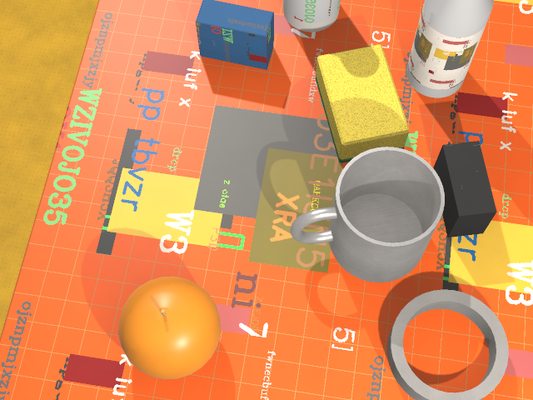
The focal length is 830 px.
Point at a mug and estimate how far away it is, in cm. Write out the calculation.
Position in the image: (381, 212)
Edge pixels: (341, 265), (411, 152)
Apparent size = √((411 - 341)² + (265 - 152)²) = 133 px
True size ≈ 11.8 cm
Depth = focal length · true size / apparent size = 830 · 11.8 / 133 = 73.6 cm
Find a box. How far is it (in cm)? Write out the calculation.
Position in the image: (235, 33)
Edge pixels: (195, 26), (273, 41)
Apparent size = √((273 - 195)² + (41 - 26)²) = 79 px
True size ≈ 7.5 cm
Depth = focal length · true size / apparent size = 830 · 7.5 / 79 = 78.8 cm
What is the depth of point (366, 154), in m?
0.675
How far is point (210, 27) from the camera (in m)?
0.770
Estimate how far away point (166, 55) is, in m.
0.821
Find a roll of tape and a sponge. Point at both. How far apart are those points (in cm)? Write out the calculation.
Roll of tape: at (470, 312), depth ≈ 70.0 cm
Sponge: at (361, 101), depth ≈ 75.5 cm
Offset across the image ≈ 20.3 cm
Depth offset = 75.5 - 70.0 = 5.5 cm
Distance = √(offset across the image² + depth offset²) = √(20.3² + 5.5²) = 21.0 cm
